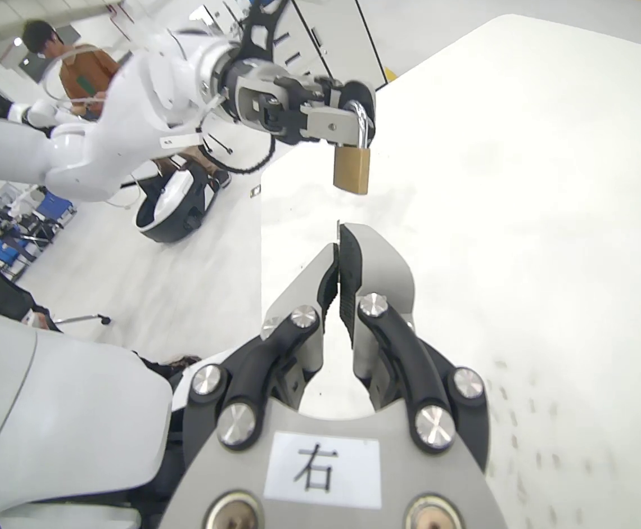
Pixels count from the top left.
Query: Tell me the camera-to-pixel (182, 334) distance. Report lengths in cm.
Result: About 148.8 centimeters from the camera.
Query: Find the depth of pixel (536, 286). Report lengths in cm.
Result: Close to 20.6 centimeters.
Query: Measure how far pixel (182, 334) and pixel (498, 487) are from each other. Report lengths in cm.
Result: My estimate is 158.5 centimeters.
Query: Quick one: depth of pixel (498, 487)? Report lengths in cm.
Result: That's 16.4 centimeters.
